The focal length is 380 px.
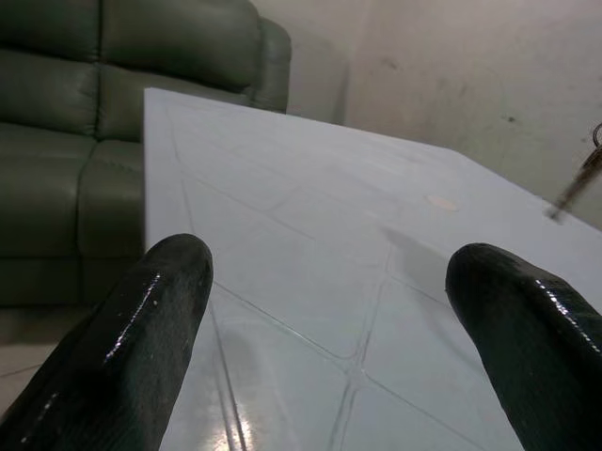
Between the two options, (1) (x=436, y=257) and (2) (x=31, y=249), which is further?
(2) (x=31, y=249)

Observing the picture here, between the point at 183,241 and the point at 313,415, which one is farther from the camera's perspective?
the point at 313,415

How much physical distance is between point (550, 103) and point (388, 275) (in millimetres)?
914

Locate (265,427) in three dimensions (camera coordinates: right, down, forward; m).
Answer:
(-0.017, 0.083, 0.156)

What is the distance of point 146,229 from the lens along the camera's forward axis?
26.8 cm

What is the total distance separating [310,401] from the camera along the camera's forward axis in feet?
0.57

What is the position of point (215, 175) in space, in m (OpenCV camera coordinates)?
(-0.092, -0.050, 0.390)

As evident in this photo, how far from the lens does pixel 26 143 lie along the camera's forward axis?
0.95m

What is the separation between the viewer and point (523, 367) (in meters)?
0.07

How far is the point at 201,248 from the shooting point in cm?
9.7

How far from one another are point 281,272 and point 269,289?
0.02 m

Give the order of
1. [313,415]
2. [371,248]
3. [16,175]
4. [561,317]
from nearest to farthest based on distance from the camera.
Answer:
[561,317]
[313,415]
[371,248]
[16,175]

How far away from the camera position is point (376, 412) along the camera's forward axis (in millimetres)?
177

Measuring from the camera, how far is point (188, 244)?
94 mm

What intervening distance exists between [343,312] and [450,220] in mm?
277

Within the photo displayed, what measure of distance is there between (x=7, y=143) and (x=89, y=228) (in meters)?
0.33

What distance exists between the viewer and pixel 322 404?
17.4 cm

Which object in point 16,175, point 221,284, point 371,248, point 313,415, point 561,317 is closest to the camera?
point 561,317

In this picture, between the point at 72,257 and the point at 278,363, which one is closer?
the point at 278,363

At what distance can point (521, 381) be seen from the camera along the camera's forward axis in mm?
74

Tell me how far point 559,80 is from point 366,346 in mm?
1014

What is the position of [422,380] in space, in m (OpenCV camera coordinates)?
(0.062, 0.083, 0.204)
